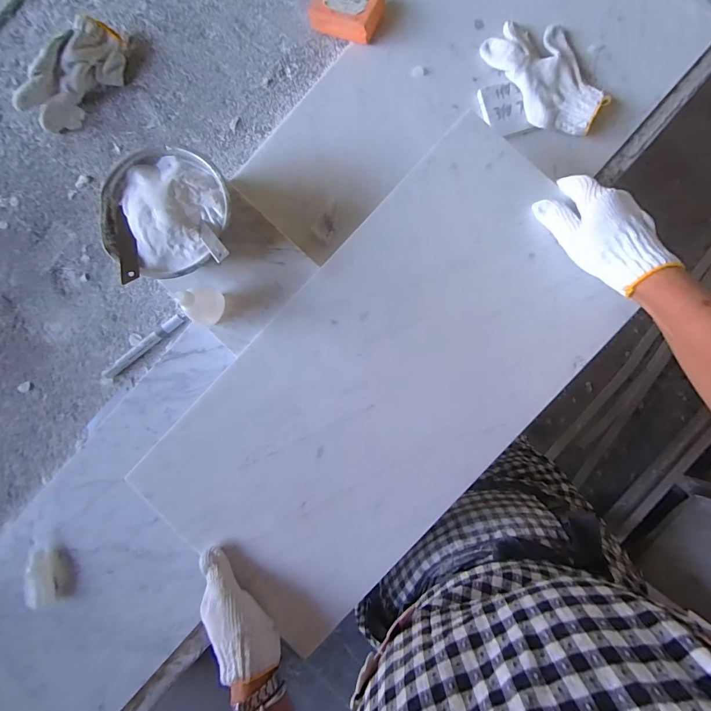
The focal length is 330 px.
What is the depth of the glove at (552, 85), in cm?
46.4
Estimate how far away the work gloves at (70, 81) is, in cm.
48.5
